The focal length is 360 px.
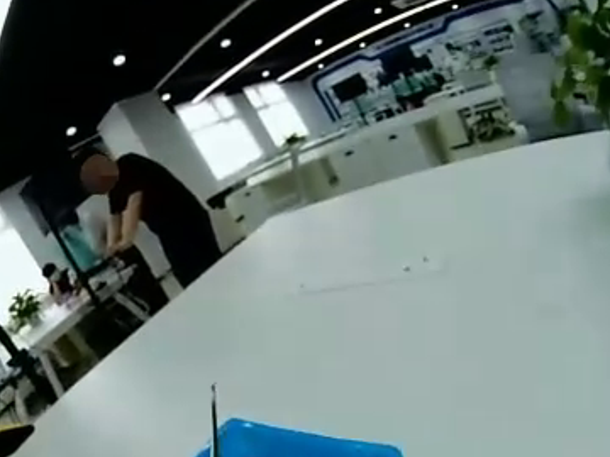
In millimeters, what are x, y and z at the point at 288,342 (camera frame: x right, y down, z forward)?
(-19, 152, 463)

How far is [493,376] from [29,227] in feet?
15.819

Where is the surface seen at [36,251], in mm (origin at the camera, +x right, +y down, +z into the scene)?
(-3261, 140, 3524)

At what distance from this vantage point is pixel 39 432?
0.475 m

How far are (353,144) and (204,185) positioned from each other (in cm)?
223.5

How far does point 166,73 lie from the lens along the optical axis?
3.981 meters

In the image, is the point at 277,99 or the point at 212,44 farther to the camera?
the point at 277,99

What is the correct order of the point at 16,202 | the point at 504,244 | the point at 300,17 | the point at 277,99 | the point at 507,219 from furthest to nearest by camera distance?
1. the point at 277,99
2. the point at 300,17
3. the point at 16,202
4. the point at 507,219
5. the point at 504,244

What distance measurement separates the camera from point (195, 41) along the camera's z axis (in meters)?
3.659

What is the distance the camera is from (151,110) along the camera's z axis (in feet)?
12.551

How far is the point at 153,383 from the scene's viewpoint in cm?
50.2

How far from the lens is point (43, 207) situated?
1.561 metres

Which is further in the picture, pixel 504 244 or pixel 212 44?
pixel 212 44

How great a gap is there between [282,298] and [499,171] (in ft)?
1.835

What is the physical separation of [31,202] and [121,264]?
0.826m

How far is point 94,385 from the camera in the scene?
0.600m

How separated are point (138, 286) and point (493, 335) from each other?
2.535m

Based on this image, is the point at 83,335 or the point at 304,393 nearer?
the point at 304,393

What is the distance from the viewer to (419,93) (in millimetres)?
4687

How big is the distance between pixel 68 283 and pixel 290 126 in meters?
4.371

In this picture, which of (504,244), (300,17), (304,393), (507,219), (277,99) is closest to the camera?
(304,393)

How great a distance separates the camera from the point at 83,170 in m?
1.668

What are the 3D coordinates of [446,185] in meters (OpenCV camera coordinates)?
(0.331, -0.111, 0.789)
